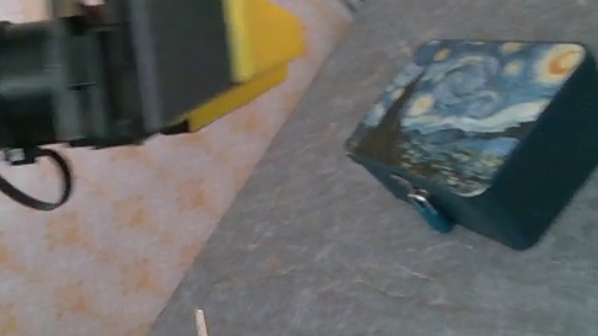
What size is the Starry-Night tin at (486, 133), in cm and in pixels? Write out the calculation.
True span ≈ 15.5 cm
Edge pixels: (422, 214), (559, 43)
Apparent span = √((559 − 422)² + (214 − 43)²) = 219 px
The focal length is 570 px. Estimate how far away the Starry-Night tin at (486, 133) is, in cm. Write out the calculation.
Depth = focal length × true span / apparent span = 570 × 15.5 / 219 = 40.3 cm
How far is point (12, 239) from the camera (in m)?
0.727
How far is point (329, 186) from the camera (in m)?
0.636
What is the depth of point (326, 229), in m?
0.597
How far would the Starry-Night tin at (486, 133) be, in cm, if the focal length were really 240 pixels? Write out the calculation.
Depth = focal length × true span / apparent span = 240 × 15.5 / 219 = 17.0 cm
